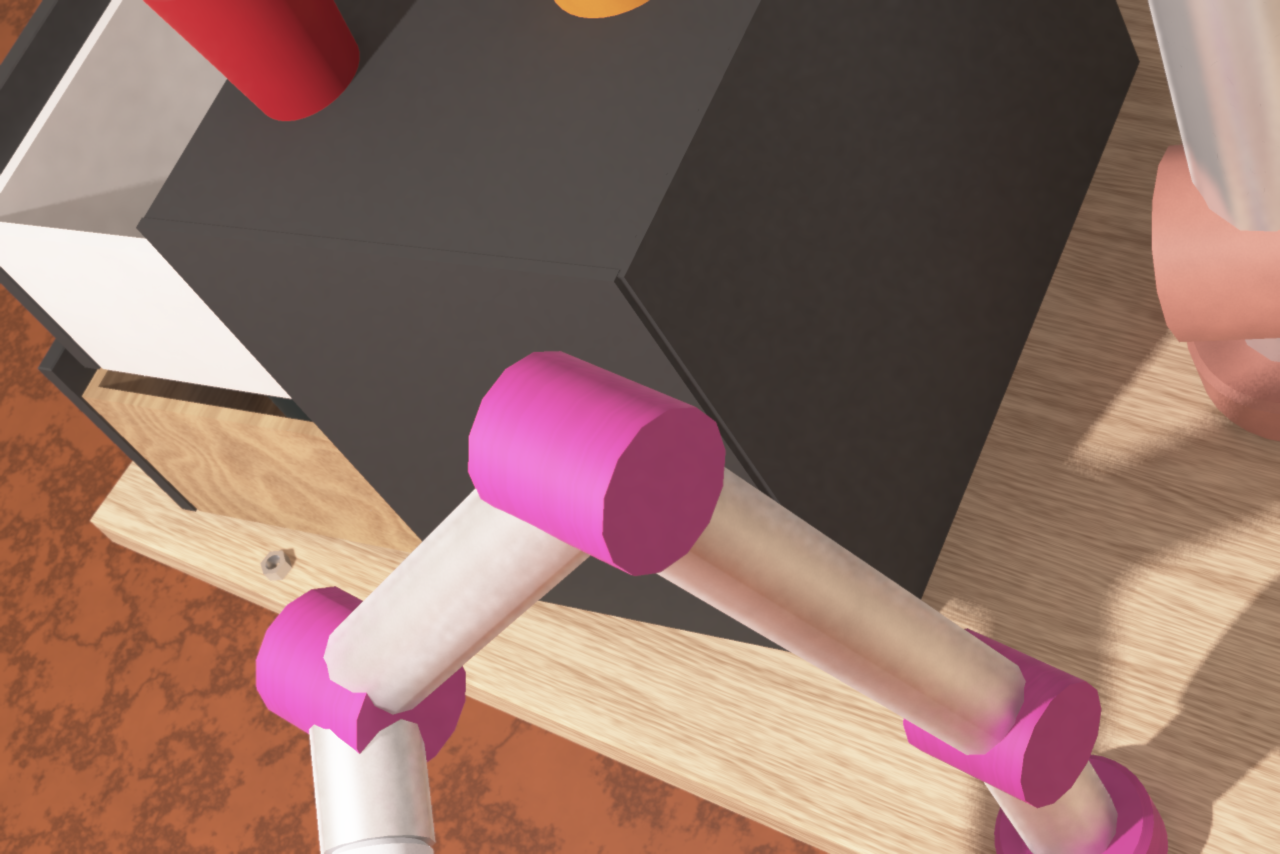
[request] Camera distance of the nut seen at column 271, row 563? No need to be exact.
[reply] Approximately 1.5 metres.
[request] Where along the depth axis is the spot at column 909, row 537, counting from the camera? No need to be exact.
[reply] The camera is 1.3 metres from the spot at column 909, row 537.
[request] Tell me the distance between the nut seen at column 271, row 563 and the spot at column 519, row 583. No need to be exact.
[reply] 0.7 metres
